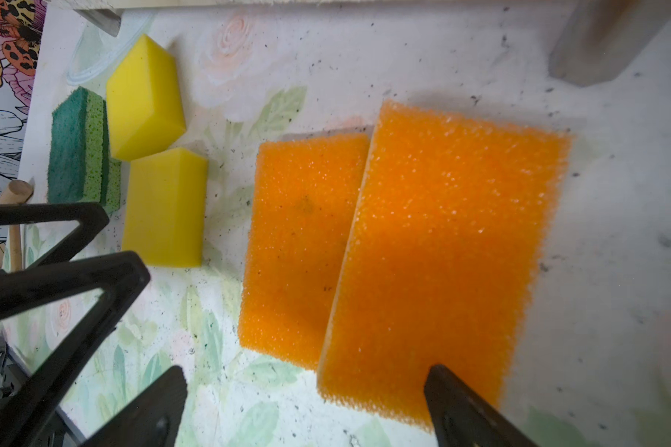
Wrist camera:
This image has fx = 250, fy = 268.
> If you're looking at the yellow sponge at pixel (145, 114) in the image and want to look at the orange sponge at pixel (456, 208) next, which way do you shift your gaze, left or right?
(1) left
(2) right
(2)
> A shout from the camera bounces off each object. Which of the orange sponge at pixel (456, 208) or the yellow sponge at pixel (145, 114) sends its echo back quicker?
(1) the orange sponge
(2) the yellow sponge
(1)
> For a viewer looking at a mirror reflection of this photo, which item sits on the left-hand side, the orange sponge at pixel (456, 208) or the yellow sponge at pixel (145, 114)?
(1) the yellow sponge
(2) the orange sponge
(2)
